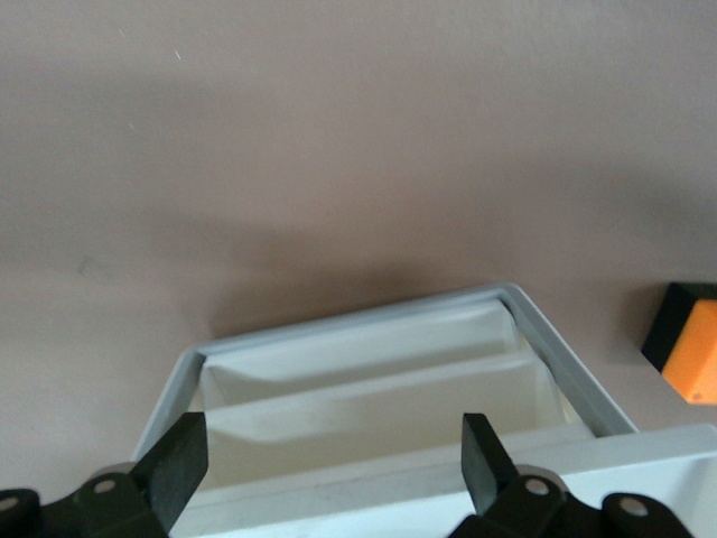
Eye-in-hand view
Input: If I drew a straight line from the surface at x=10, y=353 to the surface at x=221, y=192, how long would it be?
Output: 25.4 centimeters.
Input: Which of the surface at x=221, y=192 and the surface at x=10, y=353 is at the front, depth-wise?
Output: The surface at x=221, y=192.
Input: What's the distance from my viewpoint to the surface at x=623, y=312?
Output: 37.8 centimeters.
